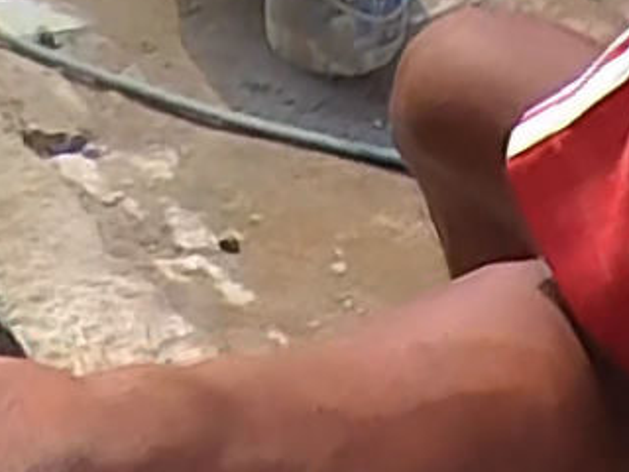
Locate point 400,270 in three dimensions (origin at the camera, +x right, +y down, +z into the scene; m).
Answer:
(0.082, 0.033, 1.171)

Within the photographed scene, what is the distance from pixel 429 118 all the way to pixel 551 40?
71mm

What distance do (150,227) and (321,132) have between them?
0.27 metres

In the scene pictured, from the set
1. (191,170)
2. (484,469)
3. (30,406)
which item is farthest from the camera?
(191,170)

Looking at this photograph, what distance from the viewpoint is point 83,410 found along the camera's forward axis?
0.815 feet

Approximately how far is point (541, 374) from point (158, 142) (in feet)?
3.13

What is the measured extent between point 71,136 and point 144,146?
7.5 cm

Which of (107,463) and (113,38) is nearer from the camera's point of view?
(107,463)

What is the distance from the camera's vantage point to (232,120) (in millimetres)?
1350

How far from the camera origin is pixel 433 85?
59.7 cm

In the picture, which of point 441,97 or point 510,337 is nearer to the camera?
point 510,337

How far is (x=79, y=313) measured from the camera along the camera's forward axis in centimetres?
101.8

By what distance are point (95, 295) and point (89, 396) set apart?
80.1cm

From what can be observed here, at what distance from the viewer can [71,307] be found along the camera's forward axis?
40.33 inches

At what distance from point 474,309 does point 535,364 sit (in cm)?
2.5

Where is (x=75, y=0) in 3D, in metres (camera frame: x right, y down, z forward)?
(-0.287, -0.281, 1.453)

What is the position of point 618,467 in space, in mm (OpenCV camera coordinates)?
(97, 73, 393)

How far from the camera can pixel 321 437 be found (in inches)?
11.93

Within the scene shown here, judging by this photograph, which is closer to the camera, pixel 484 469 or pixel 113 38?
pixel 484 469

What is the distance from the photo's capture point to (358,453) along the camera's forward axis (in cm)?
31.2

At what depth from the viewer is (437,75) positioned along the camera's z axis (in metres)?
0.60

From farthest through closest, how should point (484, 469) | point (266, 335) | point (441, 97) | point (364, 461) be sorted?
point (266, 335), point (441, 97), point (484, 469), point (364, 461)

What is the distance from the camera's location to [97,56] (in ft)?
4.57
